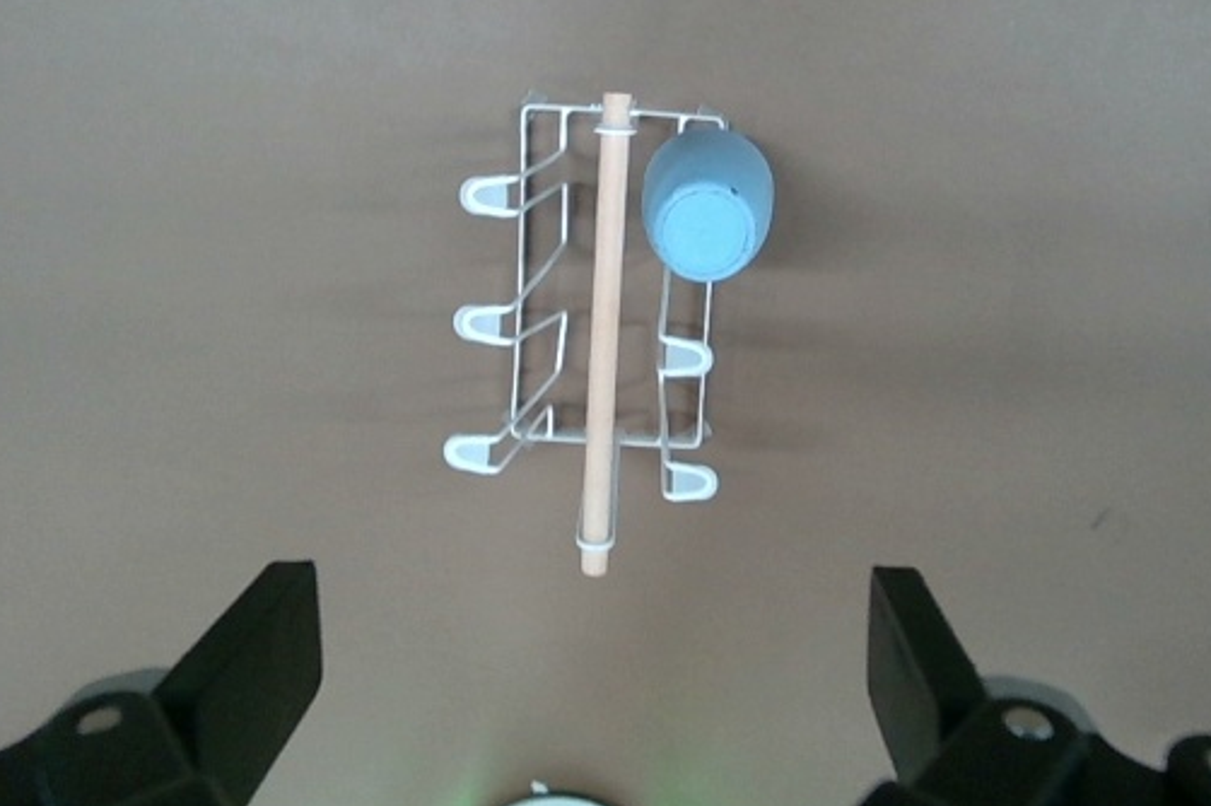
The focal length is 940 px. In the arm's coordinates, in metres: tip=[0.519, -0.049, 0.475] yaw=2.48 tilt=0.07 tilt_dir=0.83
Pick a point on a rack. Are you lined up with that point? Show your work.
Rack: pixel (486, 329)
Where the gripper would land: (640, 251)
Gap right in the image ≈ -0.079 m
Gap up in the image ≈ -0.019 m
Image right, in the arm's axes = (cos(yaw), sin(yaw)) = (cos(2.48), sin(2.48)) = (-0.789, 0.614)
Image up, in the arm's axes = (-sin(yaw), cos(yaw)) = (-0.614, -0.789)
Move = gap right · image right + gap up · image up = -0.079 · (-0.789, 0.614) + (-0.019) · (-0.614, -0.789) = (0.074, -0.034) m
New position = tip + move = (0.519, -0.049) + (0.074, -0.034) = (0.593, -0.083) m
Distance to move = √(0.074² + (-0.034)²) = 0.081 m
Lined up (within 0.02 m)? 0.081 ≥ 0.02, so no
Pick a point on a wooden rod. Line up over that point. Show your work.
Wooden rod: pixel (613, 126)
Where the gripper would land: (640, 251)
Gap right in the image ≈ -0.007 m
Gap up in the image ≈ 0.084 m
Image right, in the arm's axes = (cos(yaw), sin(yaw)) = (cos(2.48), sin(2.48)) = (-0.789, 0.614)
Image up, in the arm's axes = (-sin(yaw), cos(yaw)) = (-0.614, -0.789)
Move = gap right · image right + gap up · image up = -0.007 · (-0.789, 0.614) + 0.084 · (-0.614, -0.789) = (-0.046, -0.071) m
New position = tip + move = (0.519, -0.049) + (-0.046, -0.071) = (0.473, -0.120) m
Distance to move = √((-0.046)² + (-0.071)²) = 0.085 m
Lined up before moving (within 0.02 m)? 0.085 ≥ 0.02, so no
